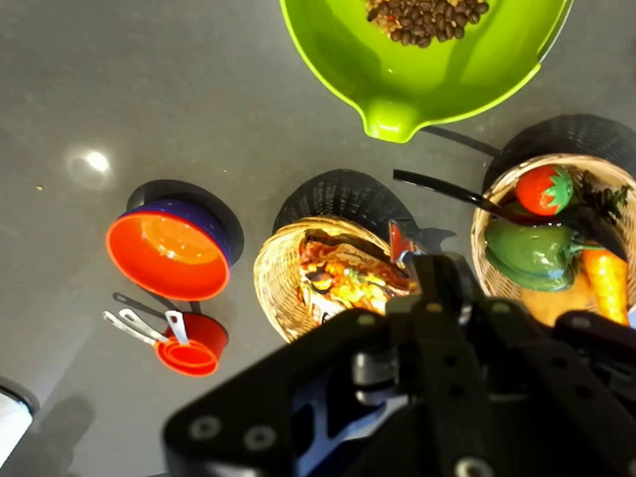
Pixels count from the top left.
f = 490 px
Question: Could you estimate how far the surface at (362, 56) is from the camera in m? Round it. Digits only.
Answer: 0.39

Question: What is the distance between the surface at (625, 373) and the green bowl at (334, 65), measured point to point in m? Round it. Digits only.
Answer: 0.31

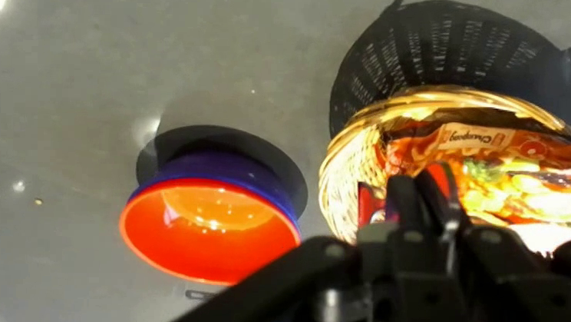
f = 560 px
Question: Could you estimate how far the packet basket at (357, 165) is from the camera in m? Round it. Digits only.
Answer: 0.35

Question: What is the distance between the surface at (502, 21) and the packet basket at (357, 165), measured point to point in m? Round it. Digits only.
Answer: 0.12

